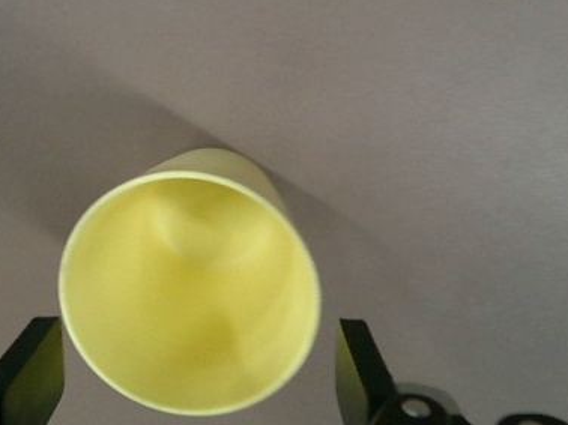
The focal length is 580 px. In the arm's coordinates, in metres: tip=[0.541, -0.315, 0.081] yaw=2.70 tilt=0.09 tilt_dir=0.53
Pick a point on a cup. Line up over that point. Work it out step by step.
Cup: at (190, 296)
Going straight down, the gripper lands at: (218, 268)
Gap right in the image ≈ -0.010 m
Gap up in the image ≈ -0.007 m
Image right, in the arm's axes = (cos(yaw), sin(yaw)) = (cos(2.70), sin(2.70)) = (-0.904, 0.427)
Image up, in the arm's axes = (-sin(yaw), cos(yaw)) = (-0.427, -0.904)
Move = gap right × image right + gap up × image up = -0.010 × (-0.904, 0.427) + (-0.007) × (-0.427, -0.904) = (0.012, 0.002) m
Target = tip + move = (0.541, -0.315) + (0.012, 0.002) = (0.553, -0.313) m
Distance to move = √(0.012² + 0.002²) = 0.012 m
Lined up to begin with (within 0.02 m)? 0.012 < 0.02, so yes
